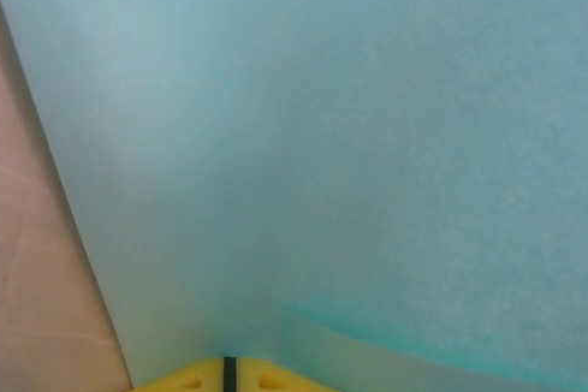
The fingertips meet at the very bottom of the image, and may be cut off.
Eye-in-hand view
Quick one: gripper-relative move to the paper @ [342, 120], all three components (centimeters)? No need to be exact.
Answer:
2 cm right, 5 cm up and 0 cm back
